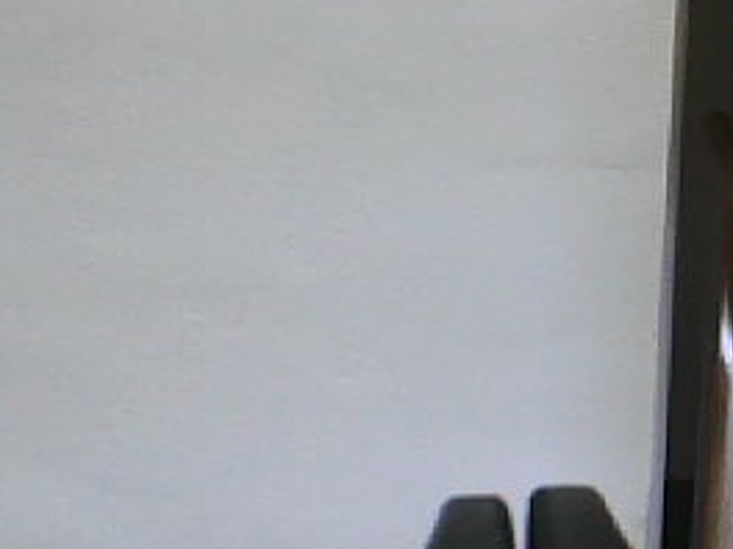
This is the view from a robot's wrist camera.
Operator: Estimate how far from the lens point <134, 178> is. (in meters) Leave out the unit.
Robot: 0.760
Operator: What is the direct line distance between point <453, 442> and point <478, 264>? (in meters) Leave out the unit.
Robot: 0.117
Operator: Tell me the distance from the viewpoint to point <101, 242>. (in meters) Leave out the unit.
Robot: 0.778
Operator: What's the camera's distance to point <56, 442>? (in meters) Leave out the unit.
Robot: 0.836
